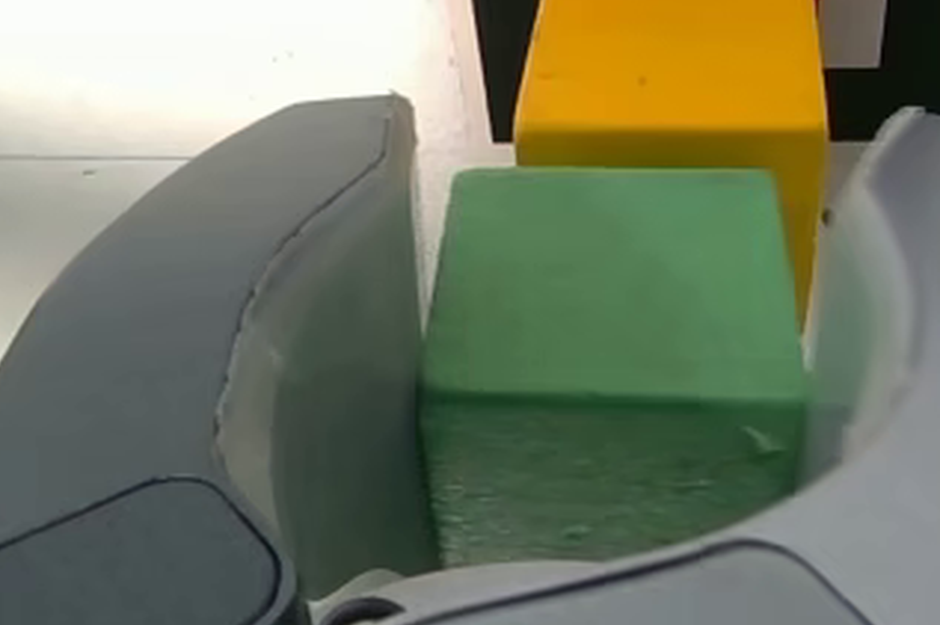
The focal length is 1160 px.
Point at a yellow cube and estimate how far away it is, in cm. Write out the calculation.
Position in the image: (656, 72)
Opposite edges: (517, 117), (826, 148)
Size in the image = sqrt((826 - 517)^2 + (148 - 117)^2) = 311 px
Actual size ≈ 4.0 cm
Distance = focal length * actual size / size in the image = 1160 * 4.0 / 311 = 14.9 cm
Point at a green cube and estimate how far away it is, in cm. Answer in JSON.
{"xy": [609, 359], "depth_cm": 11.3}
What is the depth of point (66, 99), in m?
0.276
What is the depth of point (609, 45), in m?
0.165
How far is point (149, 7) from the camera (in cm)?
25.3
